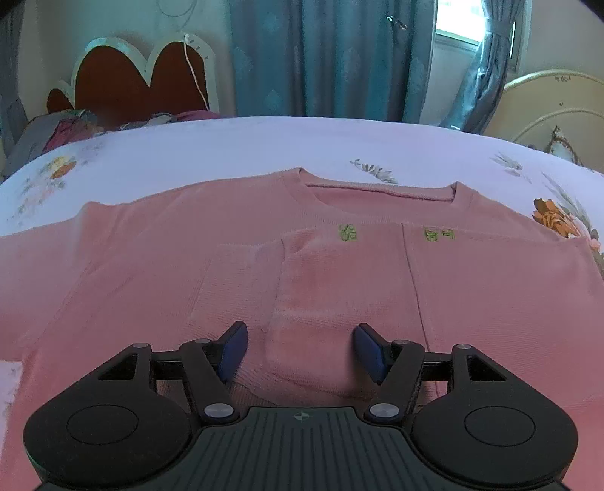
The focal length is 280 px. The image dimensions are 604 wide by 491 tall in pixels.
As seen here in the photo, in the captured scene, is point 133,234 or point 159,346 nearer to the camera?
point 159,346

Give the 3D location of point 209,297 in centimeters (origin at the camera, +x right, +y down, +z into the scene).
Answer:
(-5.8, 2.3, 16.9)

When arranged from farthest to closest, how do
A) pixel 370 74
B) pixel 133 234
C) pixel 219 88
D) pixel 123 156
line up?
pixel 219 88, pixel 370 74, pixel 123 156, pixel 133 234

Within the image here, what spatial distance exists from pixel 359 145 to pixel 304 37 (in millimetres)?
933

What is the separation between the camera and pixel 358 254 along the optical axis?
0.195m

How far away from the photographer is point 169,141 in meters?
0.376

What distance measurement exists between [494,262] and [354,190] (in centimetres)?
14.3

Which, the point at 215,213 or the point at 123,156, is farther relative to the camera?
the point at 123,156

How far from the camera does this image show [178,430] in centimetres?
4.7

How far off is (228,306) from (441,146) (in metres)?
0.355

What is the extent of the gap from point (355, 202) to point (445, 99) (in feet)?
3.922

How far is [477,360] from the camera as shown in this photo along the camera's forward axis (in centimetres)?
7.5

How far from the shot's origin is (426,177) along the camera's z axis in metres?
0.284

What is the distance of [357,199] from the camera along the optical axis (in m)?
0.246

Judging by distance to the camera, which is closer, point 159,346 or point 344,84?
point 159,346

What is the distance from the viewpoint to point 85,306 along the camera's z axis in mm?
160

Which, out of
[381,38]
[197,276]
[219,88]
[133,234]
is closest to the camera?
[197,276]

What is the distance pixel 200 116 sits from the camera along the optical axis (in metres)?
1.158

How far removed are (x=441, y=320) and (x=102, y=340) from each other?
0.703ft

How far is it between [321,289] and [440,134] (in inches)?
14.06

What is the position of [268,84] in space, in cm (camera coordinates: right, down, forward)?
(-14.6, -76.0, 103.8)

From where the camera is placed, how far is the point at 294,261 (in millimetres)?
190

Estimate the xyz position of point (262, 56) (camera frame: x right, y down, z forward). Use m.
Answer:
(-0.167, -0.853, 0.948)
